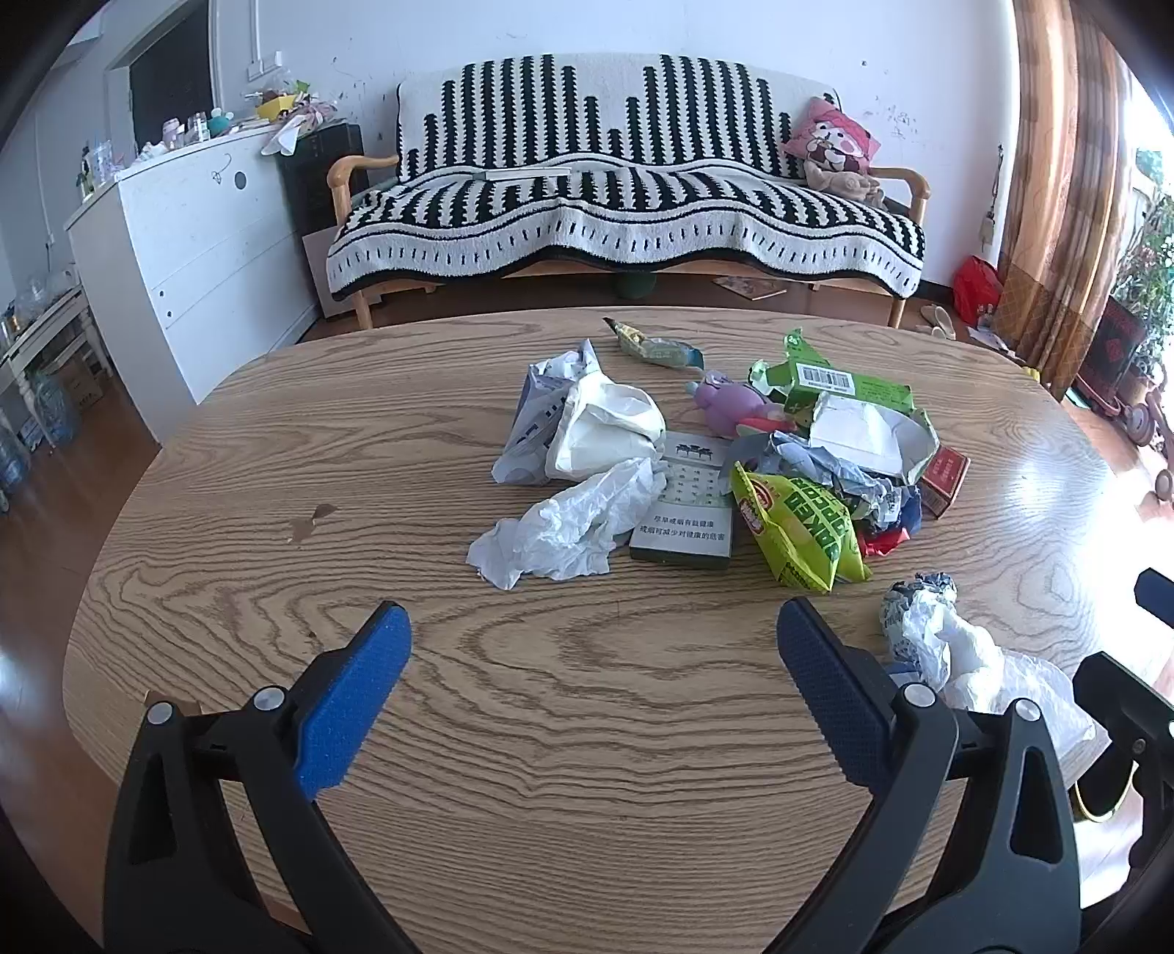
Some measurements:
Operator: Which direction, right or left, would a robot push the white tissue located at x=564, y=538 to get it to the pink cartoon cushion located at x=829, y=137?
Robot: Right
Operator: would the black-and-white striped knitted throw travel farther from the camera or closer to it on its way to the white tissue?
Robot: Closer
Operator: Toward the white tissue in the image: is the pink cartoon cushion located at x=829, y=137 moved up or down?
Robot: Down
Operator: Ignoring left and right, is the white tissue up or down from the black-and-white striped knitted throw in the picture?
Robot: Down
